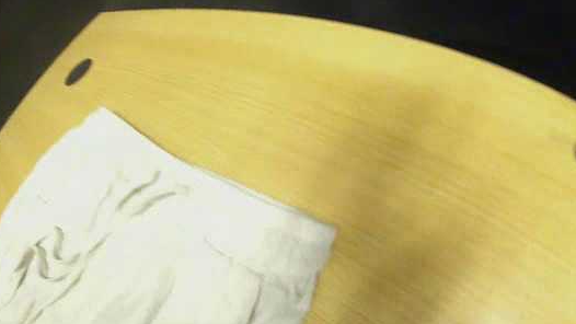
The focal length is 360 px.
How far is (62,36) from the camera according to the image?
493mm

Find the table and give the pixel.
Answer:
(424, 150)

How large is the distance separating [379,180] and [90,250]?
0.229 meters

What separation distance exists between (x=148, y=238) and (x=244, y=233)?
2.99 inches

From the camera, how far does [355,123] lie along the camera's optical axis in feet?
0.814

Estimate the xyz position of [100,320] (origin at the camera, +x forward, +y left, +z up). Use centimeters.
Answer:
(20.5, 13.4, -13.1)

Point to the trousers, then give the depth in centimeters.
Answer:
[140, 292], 20.9 centimeters

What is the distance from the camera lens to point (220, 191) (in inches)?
9.53

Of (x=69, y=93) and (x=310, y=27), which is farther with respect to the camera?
(x=69, y=93)

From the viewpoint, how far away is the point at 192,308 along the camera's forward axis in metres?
0.195

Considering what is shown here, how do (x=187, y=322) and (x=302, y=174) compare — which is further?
(x=302, y=174)

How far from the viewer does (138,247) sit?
23.0 cm

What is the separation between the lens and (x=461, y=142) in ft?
0.707

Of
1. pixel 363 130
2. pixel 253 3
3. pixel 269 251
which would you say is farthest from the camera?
pixel 253 3

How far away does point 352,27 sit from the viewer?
308 mm

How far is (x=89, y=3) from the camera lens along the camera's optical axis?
50.7 cm

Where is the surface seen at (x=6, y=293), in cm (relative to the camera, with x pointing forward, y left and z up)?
(24.7, 28.3, -14.5)

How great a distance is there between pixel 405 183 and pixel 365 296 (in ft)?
0.266

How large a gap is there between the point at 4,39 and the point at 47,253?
425mm
